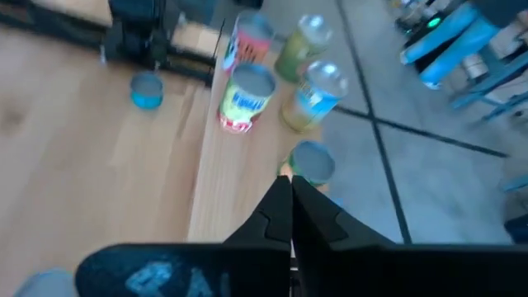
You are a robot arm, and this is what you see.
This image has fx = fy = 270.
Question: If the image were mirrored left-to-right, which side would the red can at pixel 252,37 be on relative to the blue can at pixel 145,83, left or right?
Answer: left

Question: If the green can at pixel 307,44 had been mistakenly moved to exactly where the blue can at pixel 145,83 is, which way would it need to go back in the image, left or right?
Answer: right

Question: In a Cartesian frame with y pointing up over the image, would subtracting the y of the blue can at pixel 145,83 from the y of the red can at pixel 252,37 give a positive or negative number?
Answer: positive

